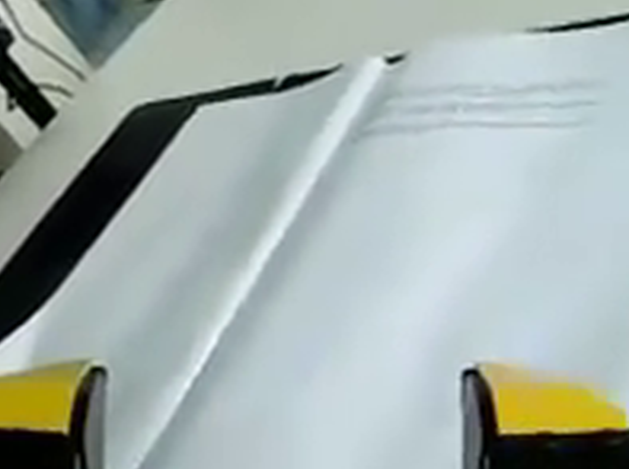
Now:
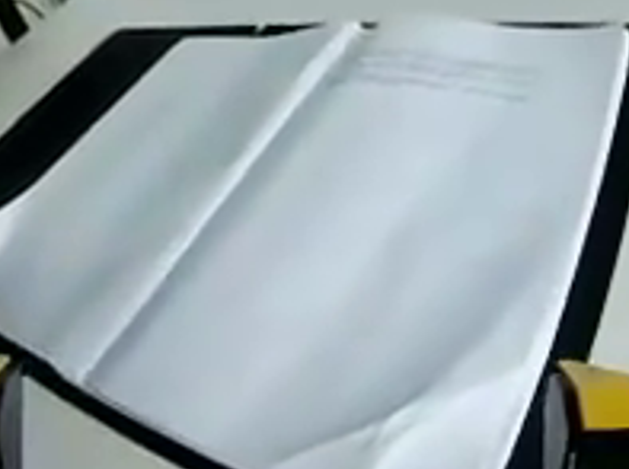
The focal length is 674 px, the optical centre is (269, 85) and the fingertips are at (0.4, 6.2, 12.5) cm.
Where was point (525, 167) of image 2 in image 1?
[605, 198]
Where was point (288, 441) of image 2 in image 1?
out of view
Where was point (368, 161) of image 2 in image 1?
[408, 230]
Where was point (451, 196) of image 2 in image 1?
[515, 259]
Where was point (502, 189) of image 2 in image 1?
[578, 239]
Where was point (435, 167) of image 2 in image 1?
[491, 225]
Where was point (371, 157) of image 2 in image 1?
[412, 225]
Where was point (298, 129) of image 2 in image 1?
[324, 199]
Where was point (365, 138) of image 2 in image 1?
[403, 199]
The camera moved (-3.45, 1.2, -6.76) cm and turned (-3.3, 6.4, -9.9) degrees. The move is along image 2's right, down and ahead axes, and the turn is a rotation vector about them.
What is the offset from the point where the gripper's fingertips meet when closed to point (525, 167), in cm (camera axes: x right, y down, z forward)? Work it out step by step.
Same point in image 1: (605, 198)
Lens distortion: too large to triangulate
Depth ≈ 30.0 cm
Right of the camera ≈ 12.0 cm
Down from the camera ≈ 3.9 cm
Offset = (right, down, depth) - fingertips = (12.0, 3.9, 30.0) - (0.4, 6.2, 12.5) = (11.6, -2.3, 17.5) cm
Is that point where the fingertips would close? no
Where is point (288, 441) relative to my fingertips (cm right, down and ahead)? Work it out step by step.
Same point in image 1: out of view, so can't triangulate
Depth ≈ 22.4 cm
Right of the camera ≈ 0.7 cm
Down from the camera ≈ 13.2 cm
Offset = (right, down, depth) - fingertips = (0.7, 13.2, 22.4) - (0.4, 6.2, 12.5) = (0.3, 7.0, 9.9) cm
Is that point where the fingertips would close? no
